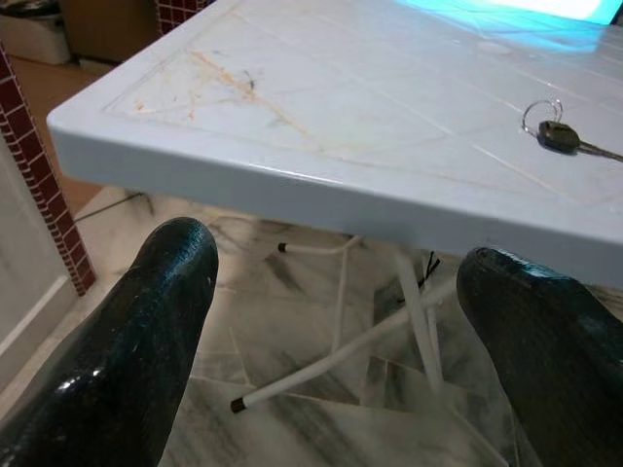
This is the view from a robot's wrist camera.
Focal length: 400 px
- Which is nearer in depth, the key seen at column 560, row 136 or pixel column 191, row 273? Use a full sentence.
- Of the key seen at column 560, row 136 and pixel column 191, row 273, the one in front from the camera's view is pixel column 191, row 273.
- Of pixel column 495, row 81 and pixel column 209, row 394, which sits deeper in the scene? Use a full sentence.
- From the camera's viewpoint, the farther of pixel column 495, row 81 and pixel column 209, row 394 is pixel column 209, row 394.
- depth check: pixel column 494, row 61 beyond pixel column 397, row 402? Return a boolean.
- false
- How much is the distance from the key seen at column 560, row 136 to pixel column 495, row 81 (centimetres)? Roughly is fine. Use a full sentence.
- The vector from the key seen at column 560, row 136 to pixel column 495, row 81 has a length of 15cm.
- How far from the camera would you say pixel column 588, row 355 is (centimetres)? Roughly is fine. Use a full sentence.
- Pixel column 588, row 355 sits 6cm from the camera.
